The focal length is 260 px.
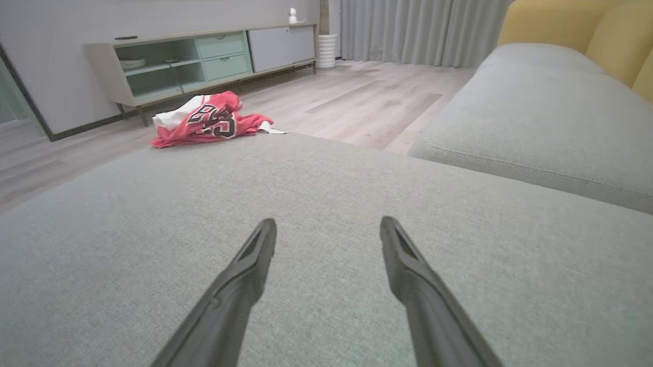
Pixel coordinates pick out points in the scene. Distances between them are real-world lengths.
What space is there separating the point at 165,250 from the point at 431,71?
10.920ft

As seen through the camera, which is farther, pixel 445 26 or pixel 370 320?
pixel 445 26

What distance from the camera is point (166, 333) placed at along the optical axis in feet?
0.57

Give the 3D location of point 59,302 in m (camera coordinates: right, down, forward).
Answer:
(-0.236, 0.105, 0.206)

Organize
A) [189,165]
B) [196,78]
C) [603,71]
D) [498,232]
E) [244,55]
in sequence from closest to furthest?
[498,232] → [189,165] → [603,71] → [196,78] → [244,55]

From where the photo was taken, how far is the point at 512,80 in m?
0.85

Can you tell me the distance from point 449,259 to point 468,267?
15 mm

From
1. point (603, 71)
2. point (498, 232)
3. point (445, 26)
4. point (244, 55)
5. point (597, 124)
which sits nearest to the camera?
point (498, 232)

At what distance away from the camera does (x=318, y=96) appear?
220.9cm

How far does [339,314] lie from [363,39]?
408.6cm

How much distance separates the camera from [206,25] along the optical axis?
7.280 ft

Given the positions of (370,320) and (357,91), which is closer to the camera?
(370,320)

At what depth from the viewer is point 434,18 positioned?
10.232ft

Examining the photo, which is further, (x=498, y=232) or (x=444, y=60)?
(x=444, y=60)

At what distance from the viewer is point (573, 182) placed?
0.41 m

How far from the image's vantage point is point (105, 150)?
1.44 m

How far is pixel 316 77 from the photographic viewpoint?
2860 mm

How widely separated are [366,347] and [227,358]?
0.406 ft

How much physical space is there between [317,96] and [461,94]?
151.7cm

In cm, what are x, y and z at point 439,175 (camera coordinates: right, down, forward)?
(14.7, -1.0, 33.7)

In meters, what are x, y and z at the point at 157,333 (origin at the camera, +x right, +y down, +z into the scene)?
(-0.124, 0.110, 0.176)

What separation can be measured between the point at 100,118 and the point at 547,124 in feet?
7.92

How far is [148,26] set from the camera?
6.145 feet
